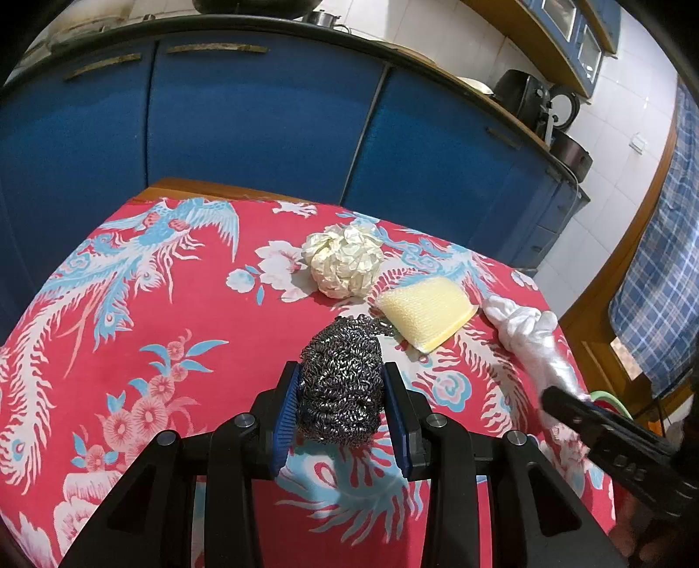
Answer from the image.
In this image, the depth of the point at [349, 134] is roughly 16.6in.
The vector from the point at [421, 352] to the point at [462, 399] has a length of 1.8in.
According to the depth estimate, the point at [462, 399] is 6.6in from the camera.
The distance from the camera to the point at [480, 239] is 31.5in.
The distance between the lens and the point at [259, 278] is 7.9in.
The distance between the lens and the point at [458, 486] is 1.9in.
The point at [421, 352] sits 7.5in from the camera.
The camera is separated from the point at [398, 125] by 17.1in.
